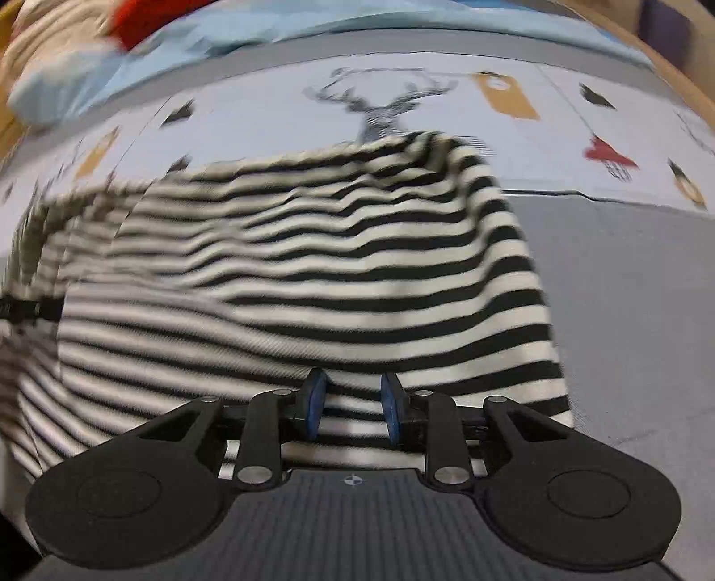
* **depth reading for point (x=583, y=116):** 29 centimeters
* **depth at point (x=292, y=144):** 29 centimeters
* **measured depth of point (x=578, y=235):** 21 centimeters
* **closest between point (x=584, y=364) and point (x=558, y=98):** point (x=584, y=364)
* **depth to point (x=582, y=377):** 17 centimeters
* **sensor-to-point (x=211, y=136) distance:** 33 centimeters
